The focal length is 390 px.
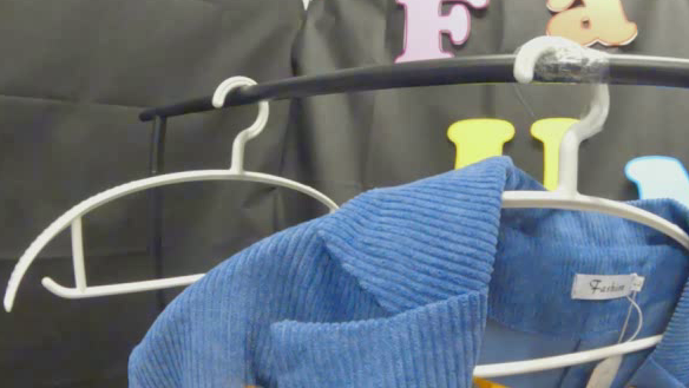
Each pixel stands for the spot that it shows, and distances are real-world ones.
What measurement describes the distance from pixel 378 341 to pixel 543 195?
0.11 metres

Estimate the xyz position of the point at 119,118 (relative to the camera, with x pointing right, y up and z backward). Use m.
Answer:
(-0.567, 0.215, -0.812)

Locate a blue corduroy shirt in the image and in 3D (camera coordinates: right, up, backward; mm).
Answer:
[367,319], at (9, -55, -137)

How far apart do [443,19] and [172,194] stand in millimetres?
915

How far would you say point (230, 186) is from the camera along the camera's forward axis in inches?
40.58

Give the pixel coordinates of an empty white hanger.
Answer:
[152, 203]

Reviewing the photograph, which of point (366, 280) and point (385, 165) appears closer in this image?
point (366, 280)

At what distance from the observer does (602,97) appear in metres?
0.17

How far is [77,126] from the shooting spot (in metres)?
0.73

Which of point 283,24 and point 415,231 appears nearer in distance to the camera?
point 415,231

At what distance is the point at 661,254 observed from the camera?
18.8cm

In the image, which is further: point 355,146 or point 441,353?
point 355,146

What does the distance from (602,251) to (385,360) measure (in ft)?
0.54

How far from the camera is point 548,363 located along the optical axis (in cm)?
18.3

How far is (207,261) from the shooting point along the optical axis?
3.170 feet

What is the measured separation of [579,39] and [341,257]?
94.6 centimetres

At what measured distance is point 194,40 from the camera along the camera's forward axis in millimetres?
955

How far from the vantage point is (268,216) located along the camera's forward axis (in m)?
1.11

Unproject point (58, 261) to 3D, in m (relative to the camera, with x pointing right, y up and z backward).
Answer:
(-0.698, -0.184, -0.711)
